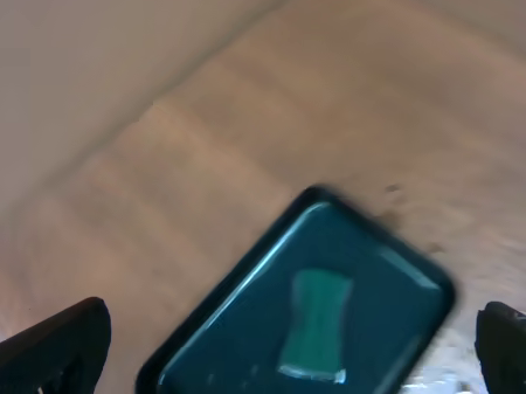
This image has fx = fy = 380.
**Is 75 cm more than the distance from the fingertips to the black tray seen at <234, 336>? Return a boolean.**
True

**Please tell me the depth of the green sponge seen at <316, 322> as seen from the camera. Answer in centimeters. Number only.**
37.9

**Sideways move to line up with the green sponge seen at <316, 322>, please. Answer in centimeters.**
right 2.3

**Along the tool's up/down axis, how far is the green sponge seen at <316, 322> from the gripper's pointing line in centimeters?**
down 21.8

